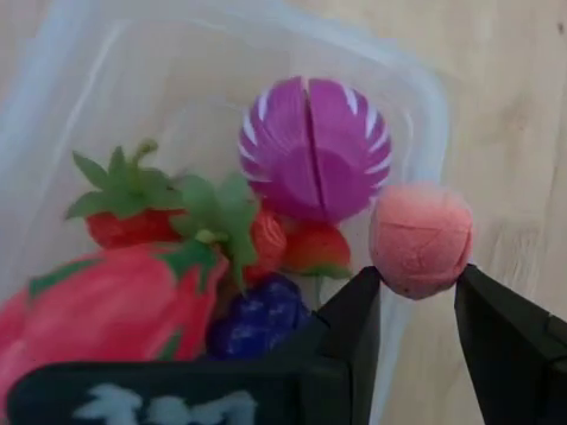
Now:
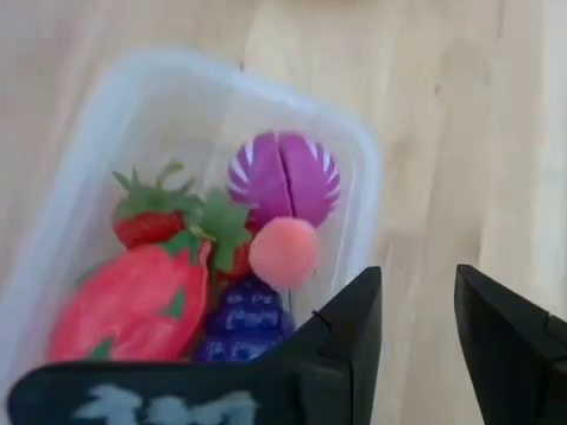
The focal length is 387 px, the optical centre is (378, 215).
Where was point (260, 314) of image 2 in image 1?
hidden
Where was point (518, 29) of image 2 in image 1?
out of view
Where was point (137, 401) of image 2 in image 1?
on the gripper
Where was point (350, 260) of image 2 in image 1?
hidden
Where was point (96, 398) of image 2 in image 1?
on the gripper
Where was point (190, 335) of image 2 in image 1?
hidden
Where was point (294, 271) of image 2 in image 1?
hidden
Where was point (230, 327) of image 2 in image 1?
hidden
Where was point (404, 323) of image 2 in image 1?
hidden
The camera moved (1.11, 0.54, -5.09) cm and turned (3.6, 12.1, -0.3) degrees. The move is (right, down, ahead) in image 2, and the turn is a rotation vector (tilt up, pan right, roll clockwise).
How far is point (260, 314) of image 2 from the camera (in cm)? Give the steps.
Same point in image 1: hidden, so can't triangulate
Estimated depth: about 16.9 cm
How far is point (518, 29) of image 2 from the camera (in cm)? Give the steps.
Same point in image 1: out of view, so can't triangulate
Estimated depth: about 34.0 cm
